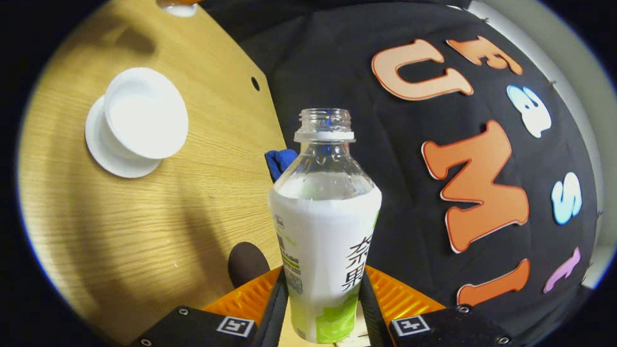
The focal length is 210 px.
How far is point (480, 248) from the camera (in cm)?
41.6
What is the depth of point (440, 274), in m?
0.438
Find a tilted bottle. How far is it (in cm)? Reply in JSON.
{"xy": [324, 224], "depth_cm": 8.4}
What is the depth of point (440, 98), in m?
0.492
